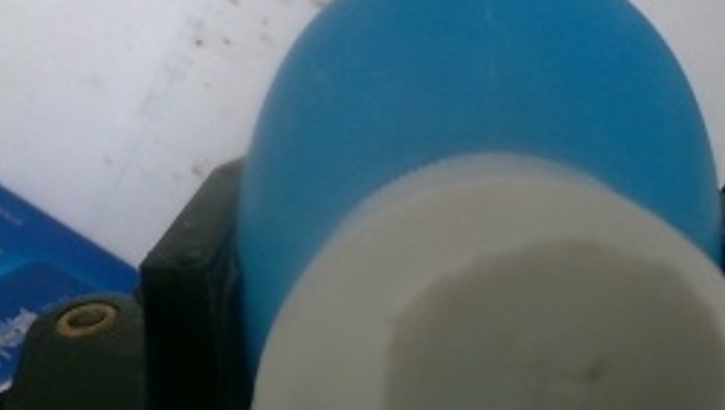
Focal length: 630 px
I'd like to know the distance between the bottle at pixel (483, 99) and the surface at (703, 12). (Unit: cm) Close to 30.6 cm.
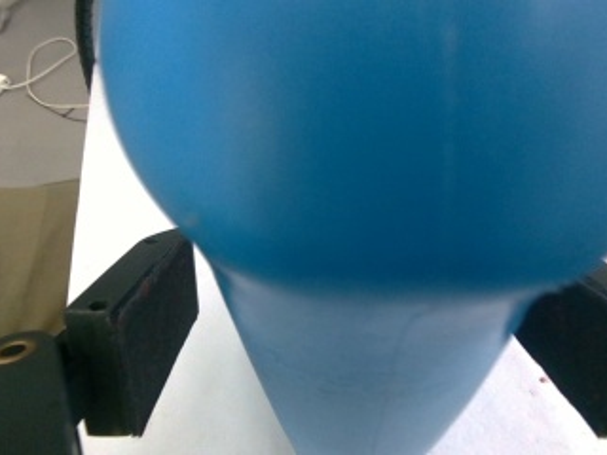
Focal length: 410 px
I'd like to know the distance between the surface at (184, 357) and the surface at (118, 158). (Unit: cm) Close to 14.0 cm.
